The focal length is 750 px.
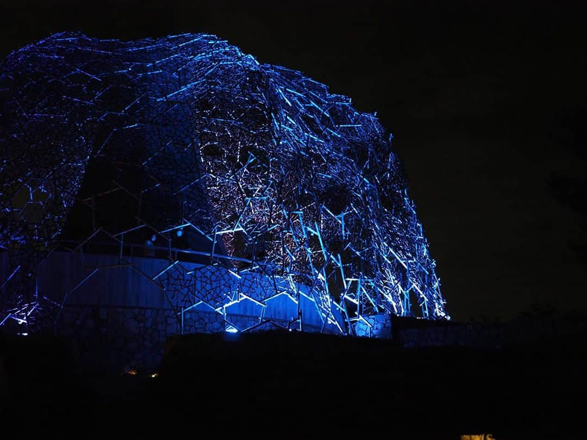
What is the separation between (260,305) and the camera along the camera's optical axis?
20266 millimetres

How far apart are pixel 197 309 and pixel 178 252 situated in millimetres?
1705

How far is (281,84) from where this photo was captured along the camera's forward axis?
2416 cm

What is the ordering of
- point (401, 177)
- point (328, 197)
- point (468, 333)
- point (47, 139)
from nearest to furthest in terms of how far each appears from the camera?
point (468, 333) → point (47, 139) → point (328, 197) → point (401, 177)

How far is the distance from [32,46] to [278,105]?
7.43m

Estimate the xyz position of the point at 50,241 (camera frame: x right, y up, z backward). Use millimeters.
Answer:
(-5951, -520, -18453)

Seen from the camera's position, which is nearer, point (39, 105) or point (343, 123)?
point (39, 105)

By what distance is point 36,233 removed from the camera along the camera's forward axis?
60.8ft

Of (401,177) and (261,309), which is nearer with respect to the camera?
(261,309)

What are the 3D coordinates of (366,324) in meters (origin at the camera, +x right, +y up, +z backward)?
(2.16, -3.11, -22.45)

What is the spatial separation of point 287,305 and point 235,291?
1.81 meters

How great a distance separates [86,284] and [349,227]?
8.78m

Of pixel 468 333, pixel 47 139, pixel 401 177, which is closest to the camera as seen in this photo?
pixel 468 333

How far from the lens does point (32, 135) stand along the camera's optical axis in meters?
20.0

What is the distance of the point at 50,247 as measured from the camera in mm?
18391

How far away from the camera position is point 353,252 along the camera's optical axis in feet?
78.1

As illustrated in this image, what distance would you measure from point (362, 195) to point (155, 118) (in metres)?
7.40

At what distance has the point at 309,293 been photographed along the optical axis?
21.5 meters

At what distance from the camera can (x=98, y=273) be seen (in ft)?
61.1

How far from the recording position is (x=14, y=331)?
17688 millimetres

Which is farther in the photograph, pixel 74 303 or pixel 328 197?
pixel 328 197

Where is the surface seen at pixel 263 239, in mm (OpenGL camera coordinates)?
(-854, -564, -21688)

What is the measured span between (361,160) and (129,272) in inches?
407
